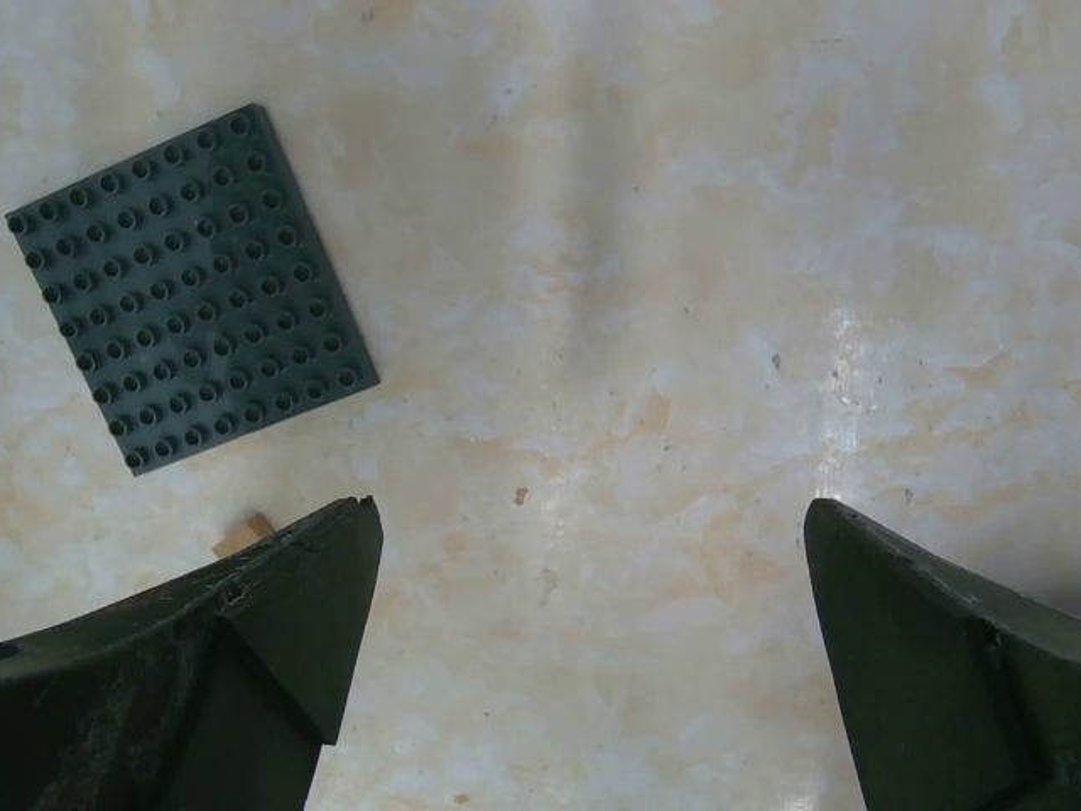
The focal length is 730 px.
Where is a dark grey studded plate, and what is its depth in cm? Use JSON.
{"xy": [174, 254], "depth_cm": 31.6}
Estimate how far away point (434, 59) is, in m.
0.30
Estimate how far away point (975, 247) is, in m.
0.30
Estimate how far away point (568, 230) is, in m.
0.31
